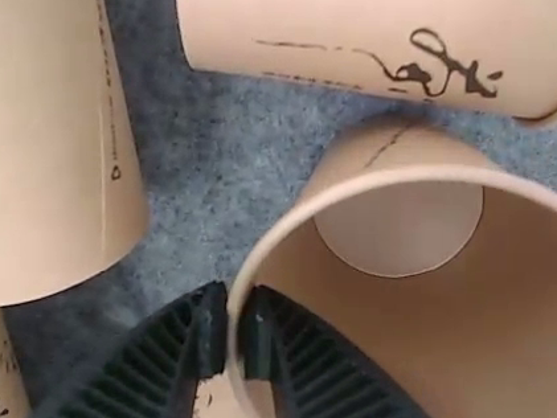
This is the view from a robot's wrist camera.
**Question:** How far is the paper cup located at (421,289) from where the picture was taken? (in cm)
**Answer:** 18.8 cm

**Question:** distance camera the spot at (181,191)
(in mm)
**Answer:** 183 mm

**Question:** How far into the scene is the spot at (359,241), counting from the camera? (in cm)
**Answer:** 19.2 cm

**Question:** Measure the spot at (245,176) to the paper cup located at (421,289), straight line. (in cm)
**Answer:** 6.6 cm

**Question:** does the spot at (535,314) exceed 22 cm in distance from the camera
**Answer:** No

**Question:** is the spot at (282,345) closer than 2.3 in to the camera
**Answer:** No

